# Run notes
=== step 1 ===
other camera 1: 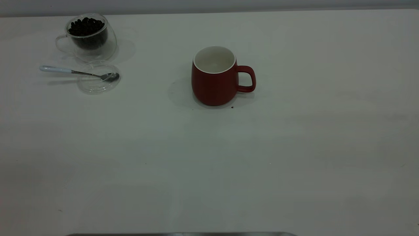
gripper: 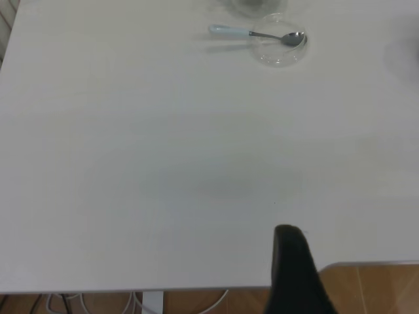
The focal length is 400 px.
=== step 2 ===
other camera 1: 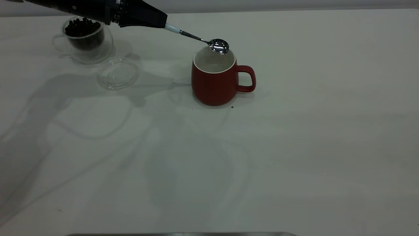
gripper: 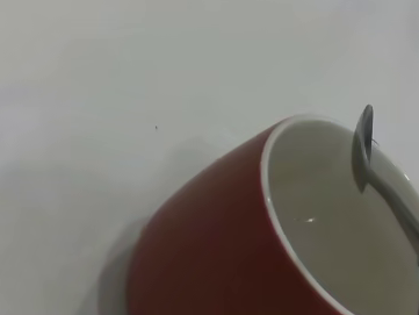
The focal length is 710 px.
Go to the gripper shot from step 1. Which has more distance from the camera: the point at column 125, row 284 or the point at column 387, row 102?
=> The point at column 387, row 102
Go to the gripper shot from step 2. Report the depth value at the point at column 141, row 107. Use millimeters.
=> About 307 mm
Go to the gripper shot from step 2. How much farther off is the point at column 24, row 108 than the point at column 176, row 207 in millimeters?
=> About 44 mm
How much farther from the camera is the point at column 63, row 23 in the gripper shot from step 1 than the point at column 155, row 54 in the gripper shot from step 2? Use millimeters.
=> 274 mm
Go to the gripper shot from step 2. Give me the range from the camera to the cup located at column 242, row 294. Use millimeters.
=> About 194 mm
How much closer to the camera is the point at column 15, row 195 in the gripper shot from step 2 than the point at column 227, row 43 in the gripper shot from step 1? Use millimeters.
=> 335 mm
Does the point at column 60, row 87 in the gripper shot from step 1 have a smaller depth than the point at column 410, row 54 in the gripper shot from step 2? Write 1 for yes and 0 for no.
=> 0
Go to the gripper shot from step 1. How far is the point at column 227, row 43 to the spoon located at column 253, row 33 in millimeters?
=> About 41 mm
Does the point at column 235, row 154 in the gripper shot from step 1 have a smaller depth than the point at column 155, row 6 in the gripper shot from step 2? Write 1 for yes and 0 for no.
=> 0
